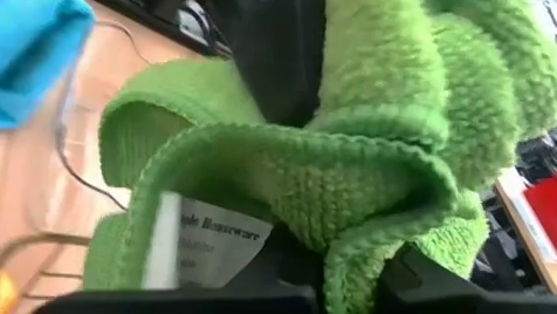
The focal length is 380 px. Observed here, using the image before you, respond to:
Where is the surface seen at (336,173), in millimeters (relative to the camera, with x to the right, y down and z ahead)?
(11, 3, 72)

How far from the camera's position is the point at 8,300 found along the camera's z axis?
0.892 ft

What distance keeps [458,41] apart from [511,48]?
0.037ft

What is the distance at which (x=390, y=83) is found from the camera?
0.071 m

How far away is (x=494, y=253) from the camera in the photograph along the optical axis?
213.6 centimetres

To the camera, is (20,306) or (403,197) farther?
(20,306)

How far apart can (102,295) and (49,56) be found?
1.097ft

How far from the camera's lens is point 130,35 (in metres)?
0.486

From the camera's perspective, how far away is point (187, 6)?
1.782 ft

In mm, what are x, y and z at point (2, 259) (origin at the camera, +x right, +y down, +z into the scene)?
(-201, 75, 285)

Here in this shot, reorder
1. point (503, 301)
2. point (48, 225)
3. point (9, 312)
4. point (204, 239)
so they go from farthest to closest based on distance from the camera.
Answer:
point (48, 225)
point (9, 312)
point (204, 239)
point (503, 301)

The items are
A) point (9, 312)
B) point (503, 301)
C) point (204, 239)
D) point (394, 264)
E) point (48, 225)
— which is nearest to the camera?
point (503, 301)

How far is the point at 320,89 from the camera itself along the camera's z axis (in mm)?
81

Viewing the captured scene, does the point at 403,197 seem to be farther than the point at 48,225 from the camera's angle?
No

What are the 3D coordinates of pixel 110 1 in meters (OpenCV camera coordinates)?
(-0.211, -0.196, 0.476)

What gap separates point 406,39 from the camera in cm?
7.3

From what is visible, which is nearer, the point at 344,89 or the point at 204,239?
the point at 344,89

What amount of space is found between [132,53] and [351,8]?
454 mm

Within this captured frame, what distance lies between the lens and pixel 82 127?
1.245ft

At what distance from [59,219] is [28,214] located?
0.074ft

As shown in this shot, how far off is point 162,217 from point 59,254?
0.914ft

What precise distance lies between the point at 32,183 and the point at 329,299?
1.093ft

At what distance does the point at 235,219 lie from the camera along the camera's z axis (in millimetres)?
99
